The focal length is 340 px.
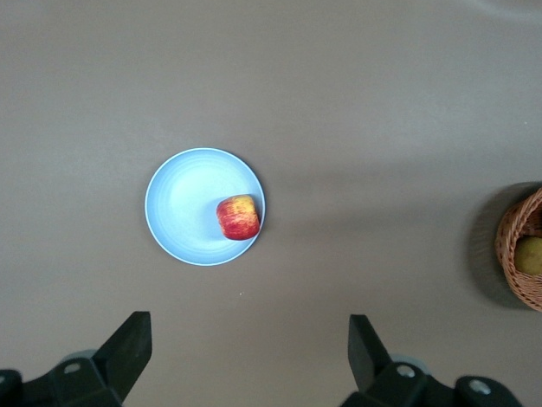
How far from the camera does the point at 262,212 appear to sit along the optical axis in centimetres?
57.1

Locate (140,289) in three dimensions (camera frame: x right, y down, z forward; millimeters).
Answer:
(-233, 154, 596)

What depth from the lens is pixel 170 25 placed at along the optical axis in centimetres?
54.7

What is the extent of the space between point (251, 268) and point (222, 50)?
376mm

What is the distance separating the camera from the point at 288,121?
577mm

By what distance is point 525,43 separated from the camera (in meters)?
0.59

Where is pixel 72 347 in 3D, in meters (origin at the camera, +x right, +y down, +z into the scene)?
(-0.360, 0.261, 0.601)

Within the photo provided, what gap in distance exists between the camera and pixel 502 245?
578 mm

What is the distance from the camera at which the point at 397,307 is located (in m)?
0.63

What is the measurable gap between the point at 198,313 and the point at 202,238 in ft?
0.47

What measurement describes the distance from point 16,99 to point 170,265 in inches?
14.58

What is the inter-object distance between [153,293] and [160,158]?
0.24 meters

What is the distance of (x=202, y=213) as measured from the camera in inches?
22.75

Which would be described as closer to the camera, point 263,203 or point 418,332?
point 263,203

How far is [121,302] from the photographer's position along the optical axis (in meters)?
0.60

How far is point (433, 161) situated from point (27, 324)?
0.78 meters

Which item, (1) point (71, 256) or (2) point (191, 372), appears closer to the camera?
(1) point (71, 256)

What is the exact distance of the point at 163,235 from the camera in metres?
0.57

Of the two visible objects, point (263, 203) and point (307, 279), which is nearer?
point (263, 203)

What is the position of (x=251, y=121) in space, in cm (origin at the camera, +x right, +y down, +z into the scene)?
(-3.3, -13.9, 57.3)

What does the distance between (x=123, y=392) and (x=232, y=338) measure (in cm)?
53.1
